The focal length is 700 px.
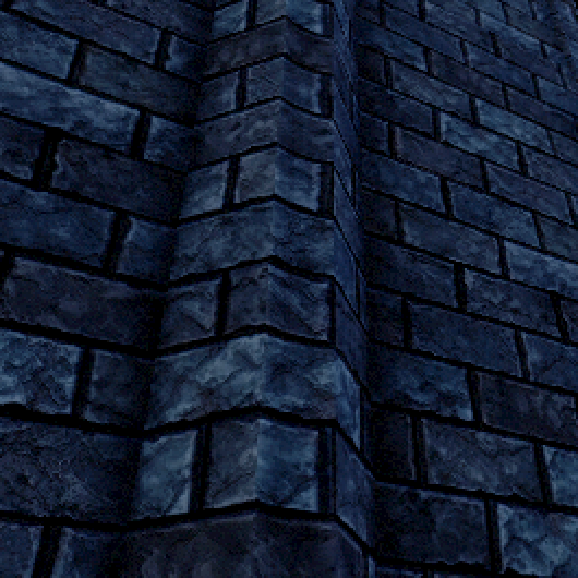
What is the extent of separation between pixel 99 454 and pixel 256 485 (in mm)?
327

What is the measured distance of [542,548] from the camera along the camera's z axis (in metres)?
1.56

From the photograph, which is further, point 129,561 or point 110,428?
point 110,428

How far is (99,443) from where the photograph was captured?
4.44 ft

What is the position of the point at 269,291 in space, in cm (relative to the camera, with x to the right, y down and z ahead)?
(-3, 1, 148)

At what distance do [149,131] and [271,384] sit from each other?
2.87 ft

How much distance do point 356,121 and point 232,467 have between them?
1342mm

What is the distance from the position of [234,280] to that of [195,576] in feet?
2.07

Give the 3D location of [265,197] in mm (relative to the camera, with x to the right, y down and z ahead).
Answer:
(-45, -205, 1668)

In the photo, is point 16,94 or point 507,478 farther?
point 16,94

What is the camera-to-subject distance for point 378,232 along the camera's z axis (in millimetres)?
2023

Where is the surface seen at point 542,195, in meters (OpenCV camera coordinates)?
(0.93, -0.34, 2.50)

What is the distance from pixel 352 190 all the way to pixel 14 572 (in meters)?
1.24

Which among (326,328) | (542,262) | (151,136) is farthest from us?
(542,262)

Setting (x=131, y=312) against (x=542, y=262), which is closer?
(x=131, y=312)

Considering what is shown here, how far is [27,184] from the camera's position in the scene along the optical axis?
1.67 meters

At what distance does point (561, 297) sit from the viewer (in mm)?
2177

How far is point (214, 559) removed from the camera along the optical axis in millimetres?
1147

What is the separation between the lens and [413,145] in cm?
236

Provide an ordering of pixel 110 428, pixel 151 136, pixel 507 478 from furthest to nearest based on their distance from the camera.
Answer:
pixel 151 136
pixel 507 478
pixel 110 428

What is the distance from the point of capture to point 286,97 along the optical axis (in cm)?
192

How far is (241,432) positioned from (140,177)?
0.79 meters

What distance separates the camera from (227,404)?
4.39 feet
